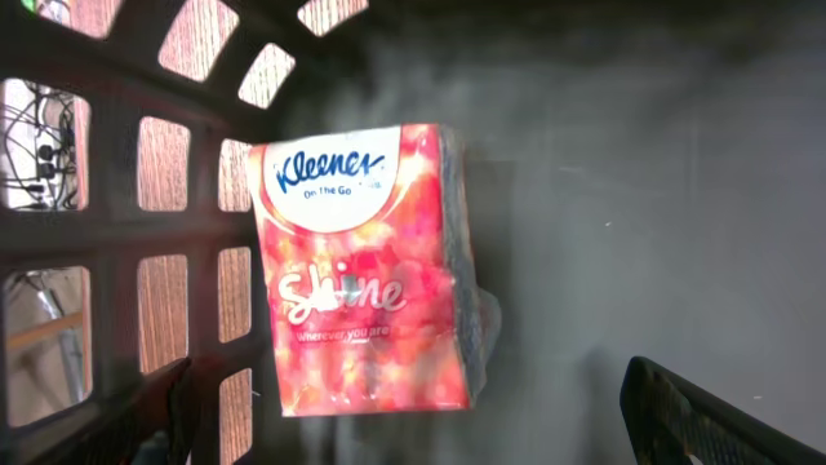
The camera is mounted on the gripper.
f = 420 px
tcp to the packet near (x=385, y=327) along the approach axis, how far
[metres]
Around 0.007 m to go.
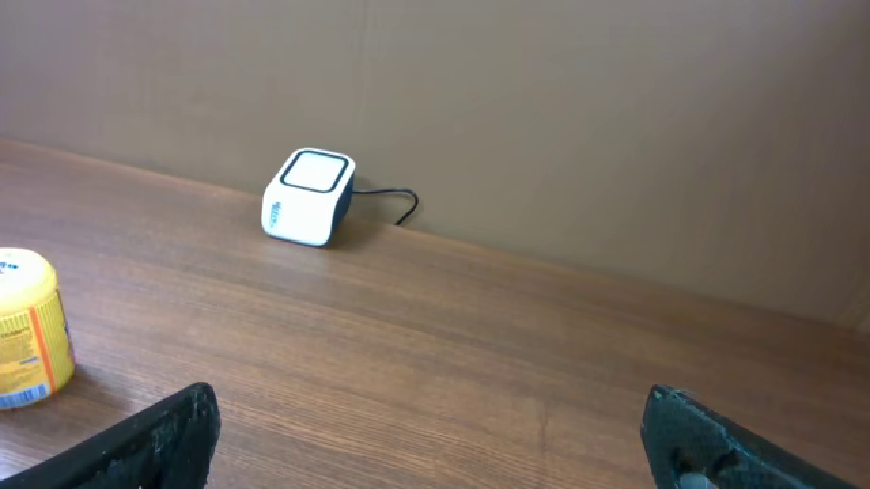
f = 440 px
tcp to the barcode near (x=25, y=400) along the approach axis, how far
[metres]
Around 0.138 m to go.
